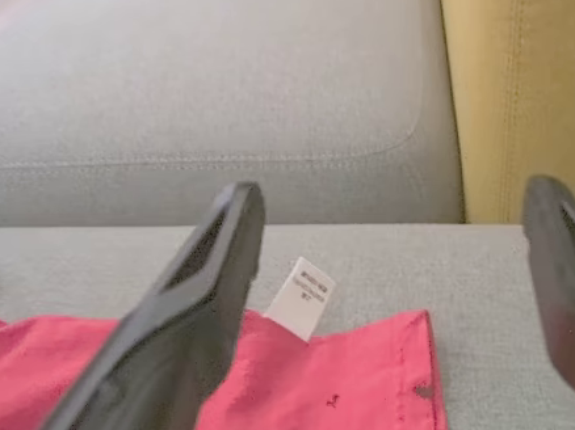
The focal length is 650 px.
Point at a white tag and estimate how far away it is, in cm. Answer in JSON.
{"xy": [294, 311], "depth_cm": 29.3}
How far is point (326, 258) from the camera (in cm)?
37.0
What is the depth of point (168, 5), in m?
0.744
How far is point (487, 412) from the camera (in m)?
0.266
